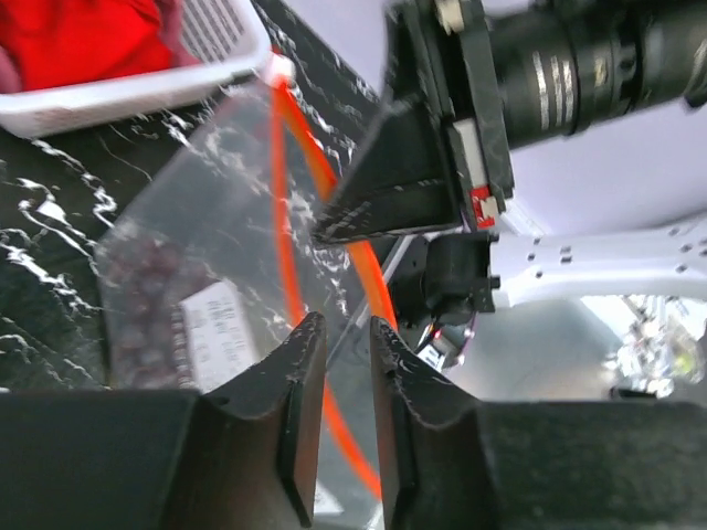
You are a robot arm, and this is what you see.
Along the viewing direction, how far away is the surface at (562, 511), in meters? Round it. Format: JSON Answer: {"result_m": 0.03}
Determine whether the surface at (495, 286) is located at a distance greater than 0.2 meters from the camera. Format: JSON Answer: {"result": true}
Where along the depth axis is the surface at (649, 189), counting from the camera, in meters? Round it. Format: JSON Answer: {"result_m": 0.64}
